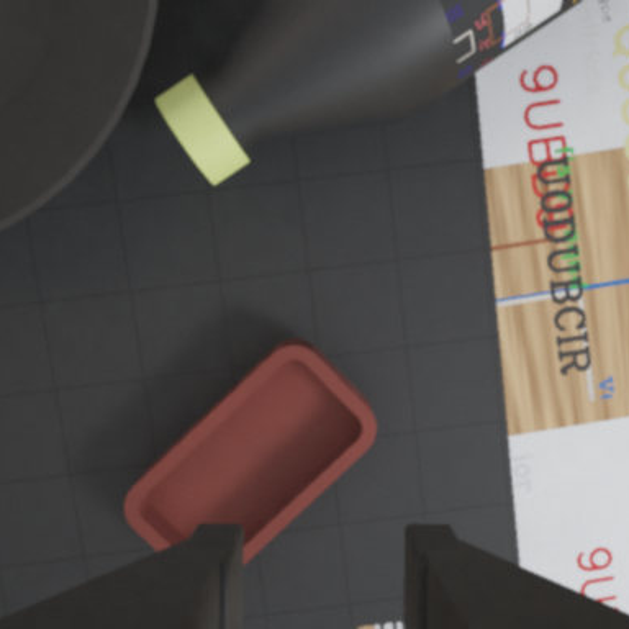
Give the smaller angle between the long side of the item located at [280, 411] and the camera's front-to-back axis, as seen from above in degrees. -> 46
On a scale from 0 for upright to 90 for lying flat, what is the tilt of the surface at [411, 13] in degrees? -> 68
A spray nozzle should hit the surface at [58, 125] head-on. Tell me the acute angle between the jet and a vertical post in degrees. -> 41
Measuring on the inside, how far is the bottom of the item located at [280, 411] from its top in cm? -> 1.2
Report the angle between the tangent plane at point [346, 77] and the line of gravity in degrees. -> 49
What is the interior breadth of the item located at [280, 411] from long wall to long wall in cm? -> 3.7
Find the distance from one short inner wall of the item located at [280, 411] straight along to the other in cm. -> 7.8
